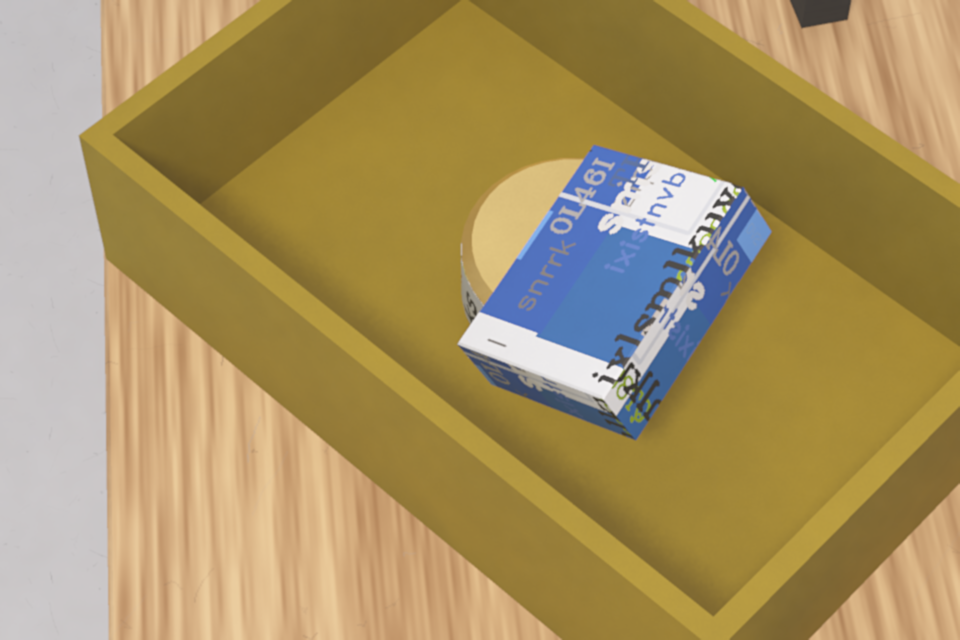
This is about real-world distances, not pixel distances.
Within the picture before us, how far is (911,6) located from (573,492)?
0.279 m

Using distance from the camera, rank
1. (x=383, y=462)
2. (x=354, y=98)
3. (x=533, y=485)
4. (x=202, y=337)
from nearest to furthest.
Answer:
(x=533, y=485)
(x=383, y=462)
(x=202, y=337)
(x=354, y=98)

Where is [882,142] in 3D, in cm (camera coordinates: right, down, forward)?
(14.4, -6.4, 84.3)

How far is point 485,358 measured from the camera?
2.664ft

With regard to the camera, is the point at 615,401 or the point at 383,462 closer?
the point at 615,401

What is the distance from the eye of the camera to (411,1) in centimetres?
94.9

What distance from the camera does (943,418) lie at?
0.776m

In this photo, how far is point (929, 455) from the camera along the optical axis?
0.787 meters

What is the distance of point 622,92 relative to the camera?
93.8 centimetres

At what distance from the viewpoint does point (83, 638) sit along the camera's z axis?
1562mm

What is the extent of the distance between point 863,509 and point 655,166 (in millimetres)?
144

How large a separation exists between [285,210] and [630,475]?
17.7cm

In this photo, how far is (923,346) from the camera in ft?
2.884

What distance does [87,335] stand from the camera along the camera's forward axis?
170.1cm

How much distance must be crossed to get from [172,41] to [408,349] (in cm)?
18.5

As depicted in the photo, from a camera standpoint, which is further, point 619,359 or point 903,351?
point 903,351

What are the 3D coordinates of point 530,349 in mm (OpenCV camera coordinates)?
(17, 10, 799)
